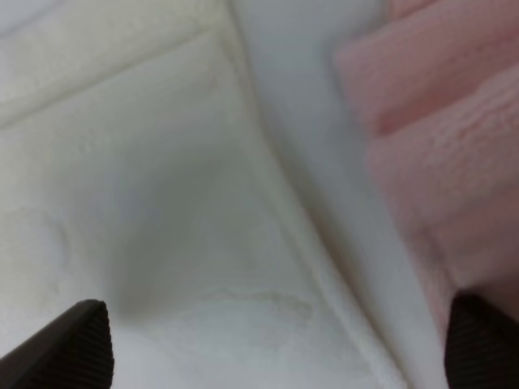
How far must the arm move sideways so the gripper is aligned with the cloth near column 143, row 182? 3.3 centimeters left
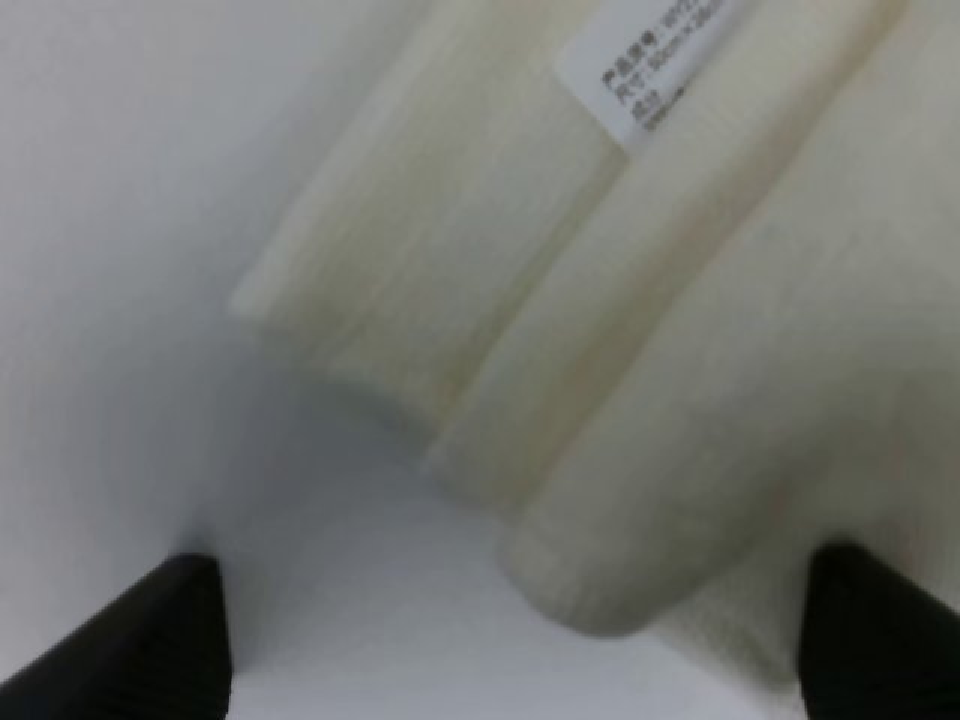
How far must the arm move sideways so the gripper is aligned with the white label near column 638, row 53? 1.5 centimeters right
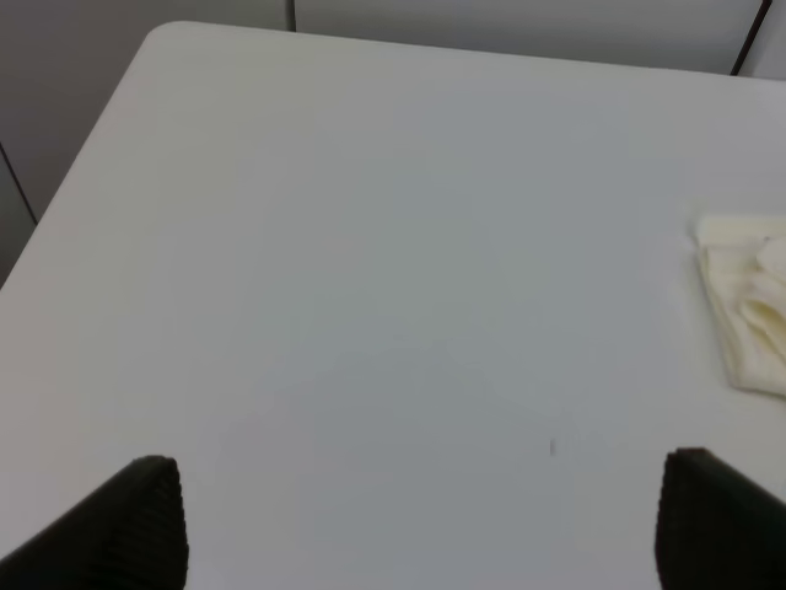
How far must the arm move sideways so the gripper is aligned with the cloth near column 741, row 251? 21.8 centimeters right
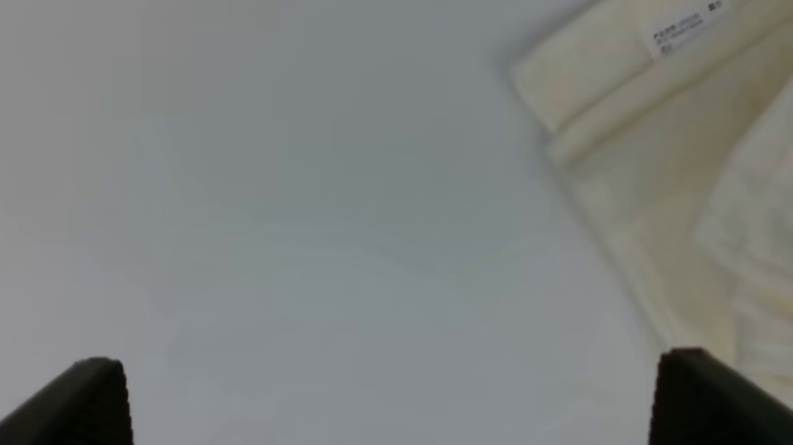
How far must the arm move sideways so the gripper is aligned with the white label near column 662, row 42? 8.9 centimeters right
